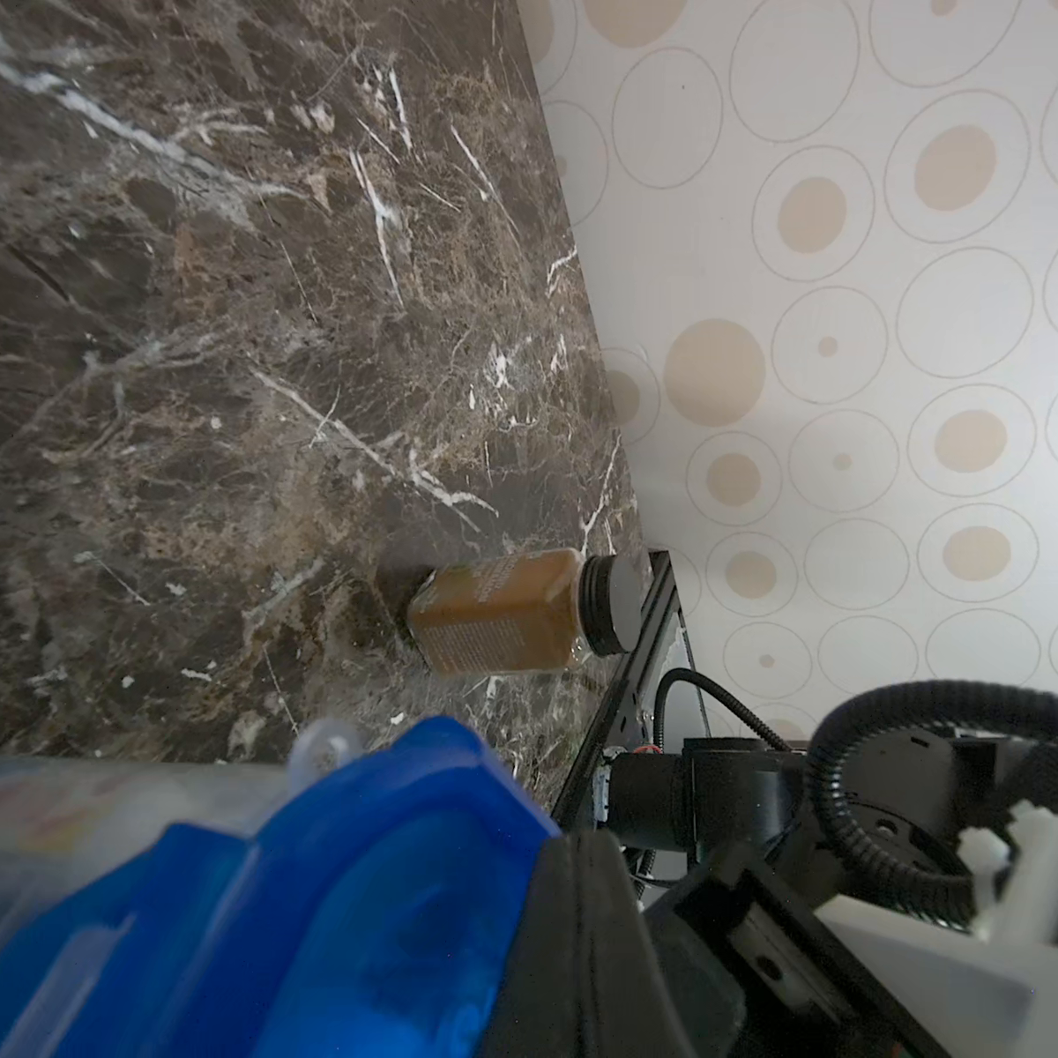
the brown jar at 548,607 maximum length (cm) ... 11.0
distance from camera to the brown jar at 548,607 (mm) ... 258
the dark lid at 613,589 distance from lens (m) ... 0.257
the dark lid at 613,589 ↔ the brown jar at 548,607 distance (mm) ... 29
